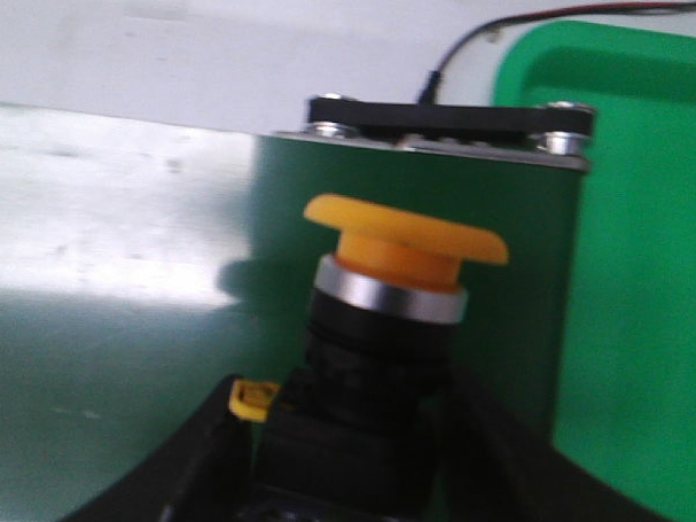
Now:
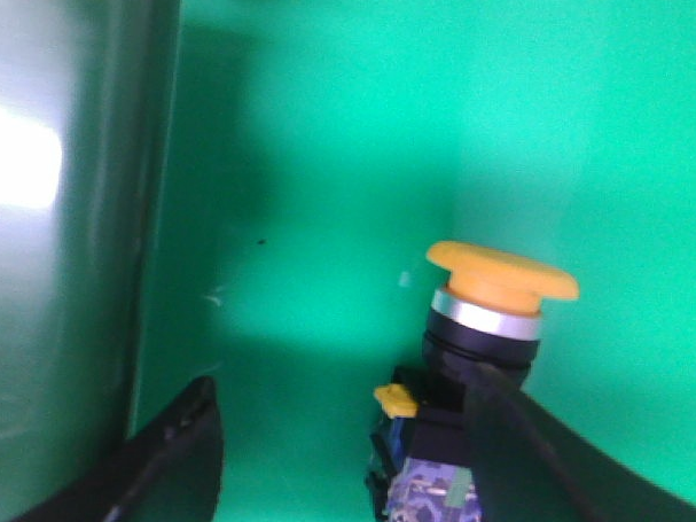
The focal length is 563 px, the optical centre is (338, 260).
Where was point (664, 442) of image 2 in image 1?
out of view
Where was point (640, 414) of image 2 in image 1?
out of view
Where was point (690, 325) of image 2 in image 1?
out of view
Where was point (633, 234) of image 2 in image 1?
out of view
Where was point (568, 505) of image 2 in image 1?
on the gripper
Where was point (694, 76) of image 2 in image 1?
out of view
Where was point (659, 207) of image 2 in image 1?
out of view
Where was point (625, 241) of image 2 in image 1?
out of view
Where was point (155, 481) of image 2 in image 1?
on the gripper
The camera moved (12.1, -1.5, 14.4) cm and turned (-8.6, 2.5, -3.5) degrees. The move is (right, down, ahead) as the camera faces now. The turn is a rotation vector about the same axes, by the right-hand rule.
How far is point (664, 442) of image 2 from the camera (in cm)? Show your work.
Same point in image 1: out of view, so can't triangulate
Estimated depth ≈ 19.1 cm
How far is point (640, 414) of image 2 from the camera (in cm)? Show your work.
Same point in image 1: out of view, so can't triangulate
Estimated depth ≈ 18.8 cm
